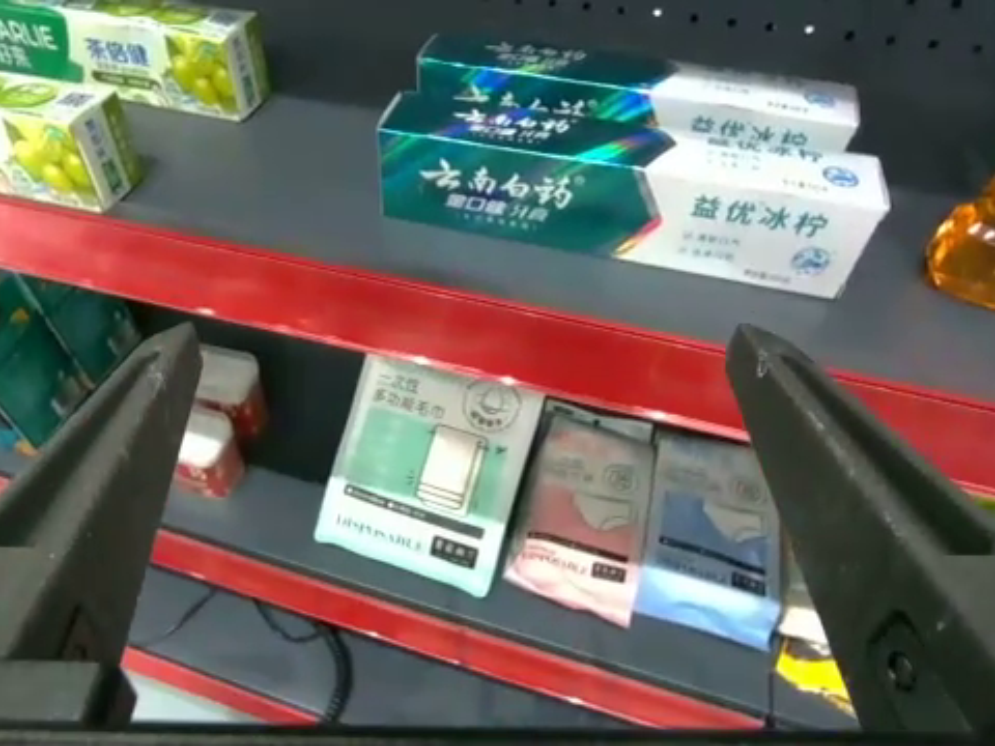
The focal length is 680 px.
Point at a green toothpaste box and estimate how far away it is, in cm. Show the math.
Position in the image: (620, 85)
Opposite edges: (419, 59), (858, 121)
Apparent size = √((858 - 419)² + (121 - 59)²) = 443 px
Physical size ≈ 21.4 cm
Depth = focal length · physical size / apparent size = 680 · 21.4 / 443 = 32.8 cm
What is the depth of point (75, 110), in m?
0.32
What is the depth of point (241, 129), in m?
0.41
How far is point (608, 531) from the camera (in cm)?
64.5
